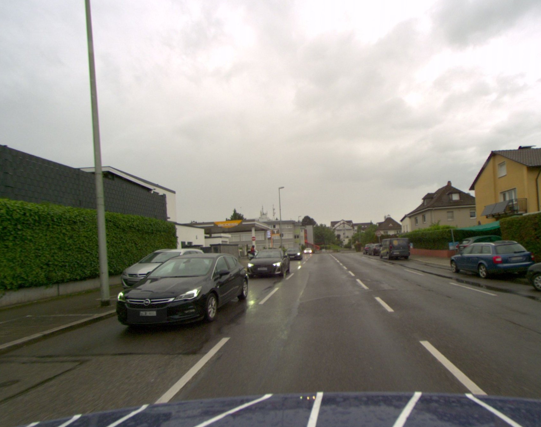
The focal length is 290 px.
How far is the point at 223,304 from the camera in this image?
6871mm

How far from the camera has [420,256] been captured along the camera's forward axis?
85.5 ft

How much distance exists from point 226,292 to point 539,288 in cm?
870

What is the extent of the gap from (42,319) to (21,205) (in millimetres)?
4399

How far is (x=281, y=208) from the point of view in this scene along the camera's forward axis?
43690 millimetres

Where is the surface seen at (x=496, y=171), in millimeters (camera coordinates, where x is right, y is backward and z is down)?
(21450, -24739, -4103)

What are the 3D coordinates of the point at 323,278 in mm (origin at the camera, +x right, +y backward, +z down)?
(2691, -13874, 3215)

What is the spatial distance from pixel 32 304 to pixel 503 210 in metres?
29.1

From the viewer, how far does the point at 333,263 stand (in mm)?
24259

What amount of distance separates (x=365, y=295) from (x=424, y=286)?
322 cm

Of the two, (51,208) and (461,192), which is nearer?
(51,208)

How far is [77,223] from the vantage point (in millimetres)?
11585

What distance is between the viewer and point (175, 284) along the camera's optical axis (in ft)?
21.6

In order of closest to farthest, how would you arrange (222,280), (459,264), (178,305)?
(178,305) → (222,280) → (459,264)

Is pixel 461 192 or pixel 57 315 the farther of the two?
pixel 461 192

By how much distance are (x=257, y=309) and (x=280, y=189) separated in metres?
36.7

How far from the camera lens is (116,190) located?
1498 cm

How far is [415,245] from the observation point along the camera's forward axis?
1146 inches

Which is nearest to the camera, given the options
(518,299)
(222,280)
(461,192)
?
(222,280)

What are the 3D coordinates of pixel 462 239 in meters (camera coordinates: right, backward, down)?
(15.54, -20.97, 2.00)

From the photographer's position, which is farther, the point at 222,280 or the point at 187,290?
the point at 222,280

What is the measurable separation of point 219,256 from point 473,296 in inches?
845

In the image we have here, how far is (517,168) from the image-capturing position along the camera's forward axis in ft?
71.8
